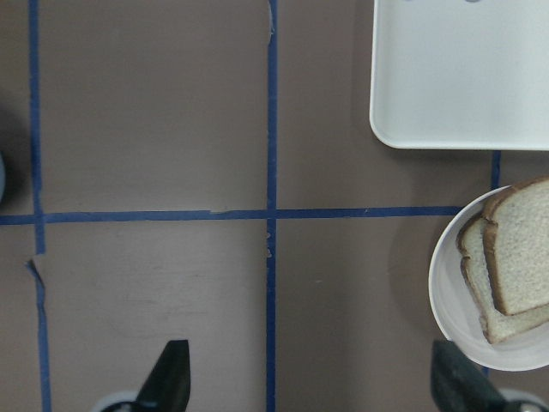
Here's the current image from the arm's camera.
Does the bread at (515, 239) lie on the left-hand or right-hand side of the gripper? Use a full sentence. To grasp the bread at (515, 239), the jaws have to slide right.
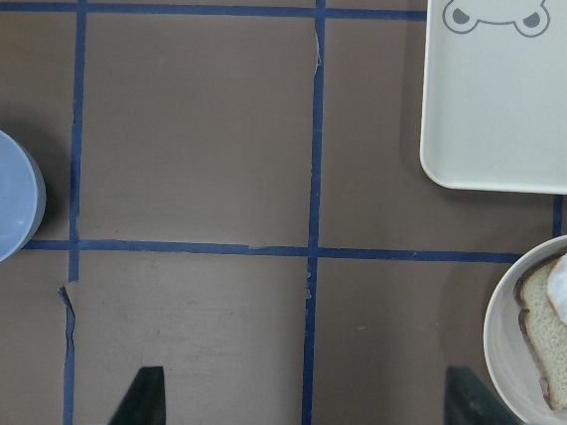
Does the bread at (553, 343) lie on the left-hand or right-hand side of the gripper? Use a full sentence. To grasp the bread at (553, 343), the jaws have to slide right.
